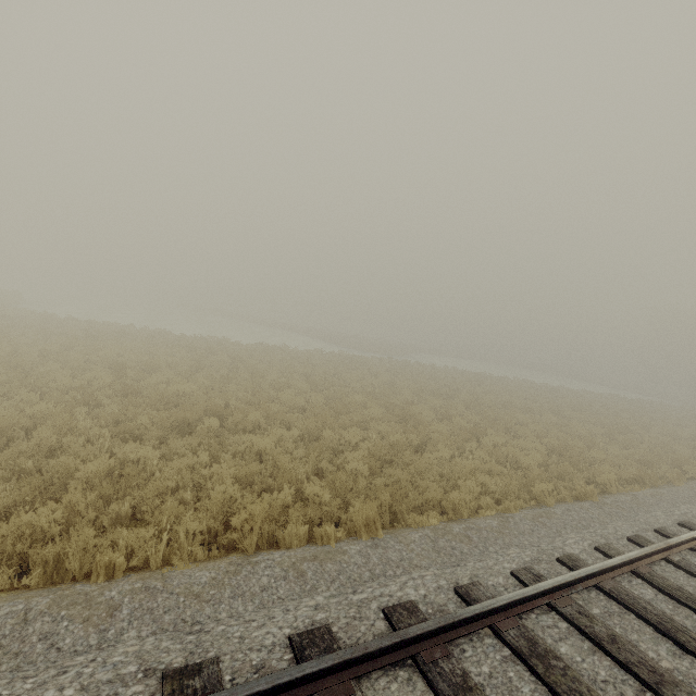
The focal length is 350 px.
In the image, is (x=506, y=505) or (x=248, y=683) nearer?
(x=248, y=683)

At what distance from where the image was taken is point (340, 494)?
7.09 meters

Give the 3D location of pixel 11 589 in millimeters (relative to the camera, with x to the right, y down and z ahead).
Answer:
(-3850, 2768, 3980)

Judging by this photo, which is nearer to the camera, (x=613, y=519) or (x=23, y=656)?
(x=23, y=656)

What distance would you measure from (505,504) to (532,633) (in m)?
3.71

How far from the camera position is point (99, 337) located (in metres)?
18.4

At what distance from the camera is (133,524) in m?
5.57

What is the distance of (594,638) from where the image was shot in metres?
3.93

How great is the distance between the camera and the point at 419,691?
3.09m

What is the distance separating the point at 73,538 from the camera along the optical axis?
438 cm

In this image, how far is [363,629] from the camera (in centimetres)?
362

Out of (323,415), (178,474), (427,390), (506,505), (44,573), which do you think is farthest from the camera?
(427,390)

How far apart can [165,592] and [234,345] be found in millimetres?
21713

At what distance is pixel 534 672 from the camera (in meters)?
3.42

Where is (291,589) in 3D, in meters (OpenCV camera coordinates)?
(-0.67, 2.88, 4.14)

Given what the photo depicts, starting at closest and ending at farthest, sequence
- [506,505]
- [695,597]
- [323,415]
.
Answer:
[695,597]
[506,505]
[323,415]

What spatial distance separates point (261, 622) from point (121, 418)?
7.50 metres

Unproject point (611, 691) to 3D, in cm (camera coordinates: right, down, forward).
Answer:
(259, 336, 341)

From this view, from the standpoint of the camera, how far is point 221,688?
279 cm

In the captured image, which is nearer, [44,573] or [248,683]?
[248,683]

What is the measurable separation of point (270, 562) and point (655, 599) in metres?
5.38
